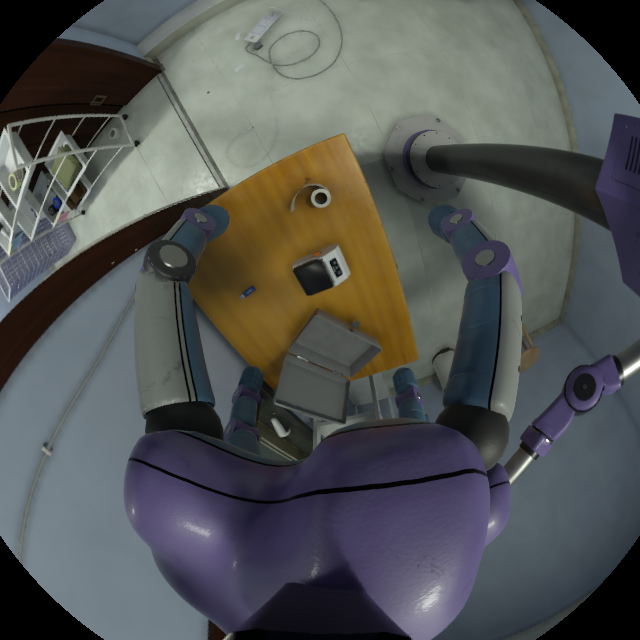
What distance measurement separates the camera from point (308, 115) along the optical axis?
2.843ft

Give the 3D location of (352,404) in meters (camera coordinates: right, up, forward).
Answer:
(0.315, -0.819, 2.140)

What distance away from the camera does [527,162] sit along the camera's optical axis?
1.030 feet

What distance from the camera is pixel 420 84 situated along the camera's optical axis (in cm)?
69.7

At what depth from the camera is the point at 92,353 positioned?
1.029 ft

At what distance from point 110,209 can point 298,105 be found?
4.813ft

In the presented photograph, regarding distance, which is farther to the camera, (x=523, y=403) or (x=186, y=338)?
(x=523, y=403)

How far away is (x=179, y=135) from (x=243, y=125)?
1.328 ft

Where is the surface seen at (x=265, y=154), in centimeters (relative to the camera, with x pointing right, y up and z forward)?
(-29.0, 88.0, 99.7)

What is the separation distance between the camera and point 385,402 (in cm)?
209.0

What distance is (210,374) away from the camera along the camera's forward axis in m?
0.653

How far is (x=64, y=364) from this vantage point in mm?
242

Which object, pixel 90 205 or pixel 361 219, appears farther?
pixel 90 205

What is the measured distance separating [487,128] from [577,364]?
2182mm

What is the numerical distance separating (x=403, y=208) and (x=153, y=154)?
1566 mm

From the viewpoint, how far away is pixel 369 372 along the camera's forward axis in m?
0.860

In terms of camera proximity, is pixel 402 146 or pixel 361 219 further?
pixel 402 146

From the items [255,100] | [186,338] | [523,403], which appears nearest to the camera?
[186,338]

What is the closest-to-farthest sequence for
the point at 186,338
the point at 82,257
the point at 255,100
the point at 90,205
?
the point at 186,338, the point at 82,257, the point at 255,100, the point at 90,205

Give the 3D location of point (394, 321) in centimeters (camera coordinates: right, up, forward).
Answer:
(23.6, -0.5, 71.1)

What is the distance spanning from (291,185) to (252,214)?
12.0cm

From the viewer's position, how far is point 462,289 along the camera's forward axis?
1.483 meters

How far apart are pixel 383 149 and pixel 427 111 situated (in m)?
0.377
